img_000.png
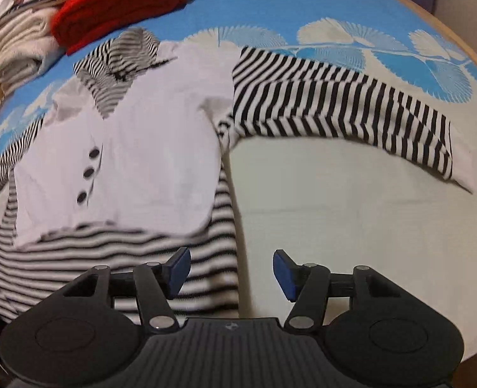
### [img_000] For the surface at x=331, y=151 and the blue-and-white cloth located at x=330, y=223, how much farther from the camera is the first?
about 4.0 cm

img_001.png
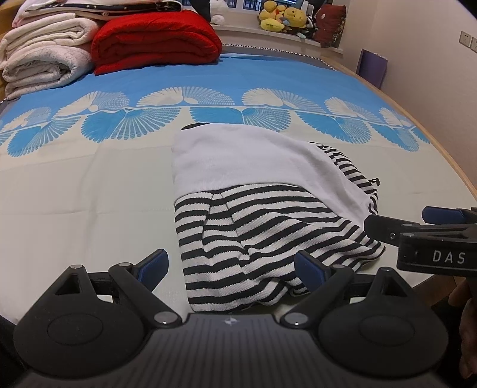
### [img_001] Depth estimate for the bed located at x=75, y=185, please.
about 35.9 cm

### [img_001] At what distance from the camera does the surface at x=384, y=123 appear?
about 70.3 cm

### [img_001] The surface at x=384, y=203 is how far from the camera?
about 39.3 cm

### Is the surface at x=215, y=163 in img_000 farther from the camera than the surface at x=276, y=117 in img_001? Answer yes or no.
no

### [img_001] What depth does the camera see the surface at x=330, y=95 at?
about 80.0 cm

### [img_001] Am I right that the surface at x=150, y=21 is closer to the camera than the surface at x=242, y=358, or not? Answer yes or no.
no

